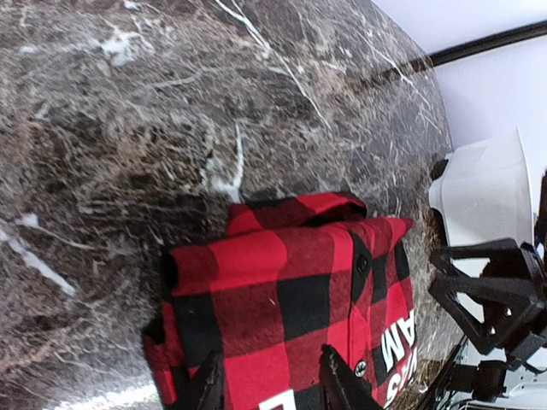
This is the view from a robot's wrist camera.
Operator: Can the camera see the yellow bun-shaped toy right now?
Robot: no
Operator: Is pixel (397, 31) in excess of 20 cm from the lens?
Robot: yes
